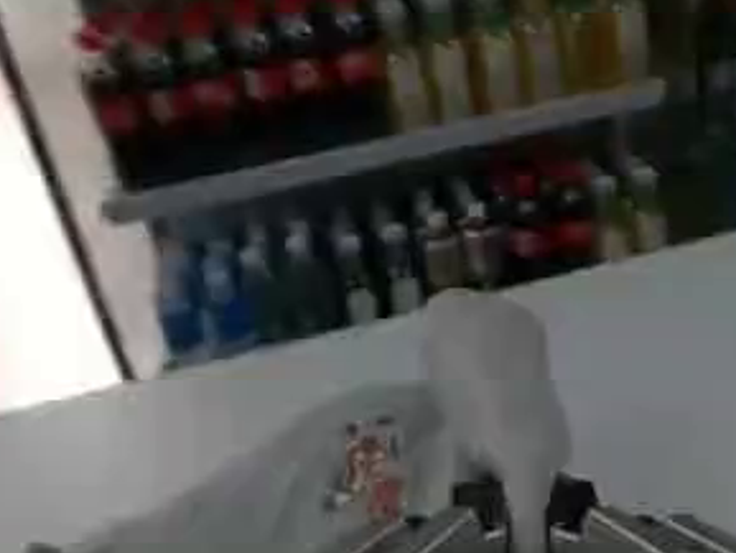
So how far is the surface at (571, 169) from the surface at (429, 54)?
Estimated: 0.30 meters.
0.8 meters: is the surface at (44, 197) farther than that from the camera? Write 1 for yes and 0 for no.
1
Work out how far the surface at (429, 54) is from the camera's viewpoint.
That's 1.28 meters.
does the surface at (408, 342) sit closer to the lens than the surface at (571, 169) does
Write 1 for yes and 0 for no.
1
